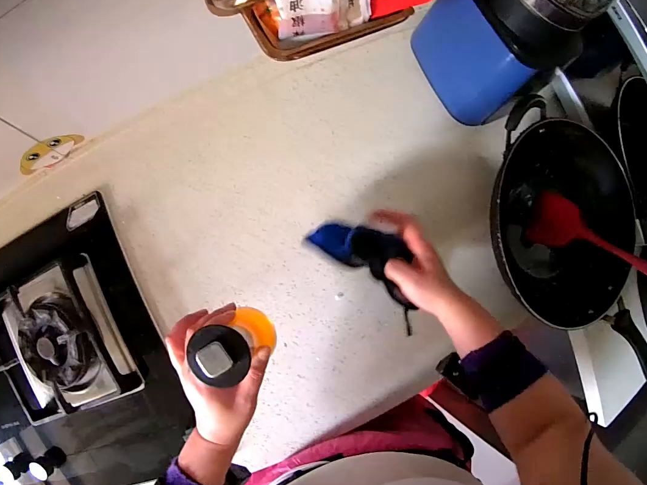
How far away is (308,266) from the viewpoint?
0.525 m

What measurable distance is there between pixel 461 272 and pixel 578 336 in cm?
30.3

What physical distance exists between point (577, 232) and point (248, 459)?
2.075 ft

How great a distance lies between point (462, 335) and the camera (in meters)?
0.409

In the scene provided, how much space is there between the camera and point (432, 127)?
556mm

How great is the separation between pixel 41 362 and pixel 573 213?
88.9cm

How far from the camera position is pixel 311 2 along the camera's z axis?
271mm

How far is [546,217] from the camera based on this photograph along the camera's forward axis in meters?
0.539

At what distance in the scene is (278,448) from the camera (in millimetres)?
506

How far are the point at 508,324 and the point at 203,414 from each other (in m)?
0.503

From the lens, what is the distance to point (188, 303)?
508 millimetres

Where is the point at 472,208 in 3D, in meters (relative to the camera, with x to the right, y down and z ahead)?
(0.235, -0.049, 0.559)

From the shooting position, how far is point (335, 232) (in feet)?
1.557

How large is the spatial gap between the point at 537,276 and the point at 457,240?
15.8 centimetres

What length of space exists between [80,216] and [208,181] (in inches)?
8.33

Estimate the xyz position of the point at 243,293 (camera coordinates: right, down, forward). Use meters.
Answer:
(-0.111, 0.073, 0.515)

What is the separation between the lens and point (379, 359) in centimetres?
53.0

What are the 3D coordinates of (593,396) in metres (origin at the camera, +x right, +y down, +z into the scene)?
(0.568, 0.344, 0.593)
